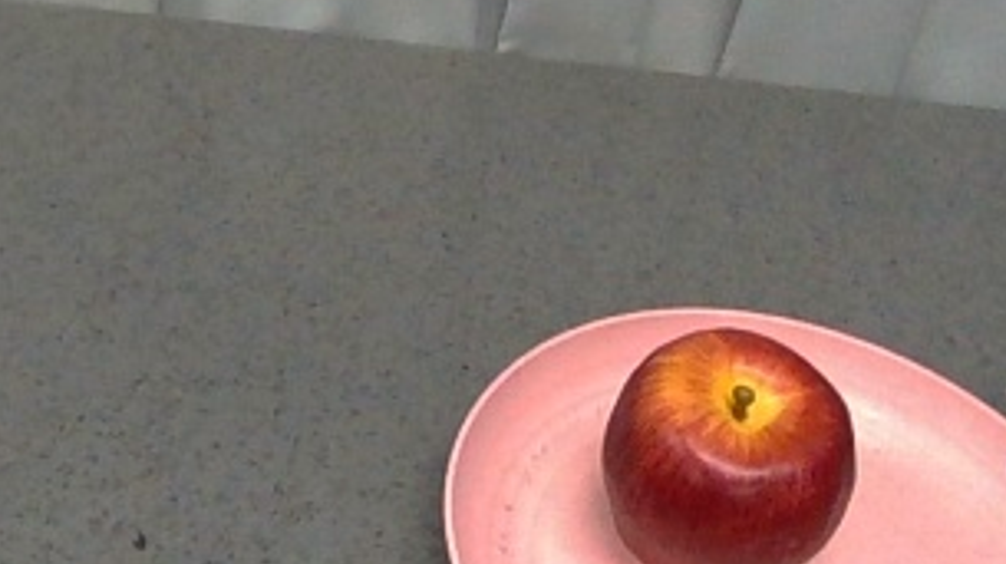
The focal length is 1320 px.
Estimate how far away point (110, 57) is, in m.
0.729
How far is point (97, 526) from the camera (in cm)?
45.3
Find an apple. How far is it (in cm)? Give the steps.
Pixel: (730, 470)
Edges: (622, 393), (831, 532)
Size in pixels = √((831 - 622)² + (532 - 393)²) = 251 px
Physical size ≈ 7.5 cm
Distance from the camera = focal length × physical size / size in pixels = 1320 × 7.5 / 251 = 39.4 cm
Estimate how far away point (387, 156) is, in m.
0.662
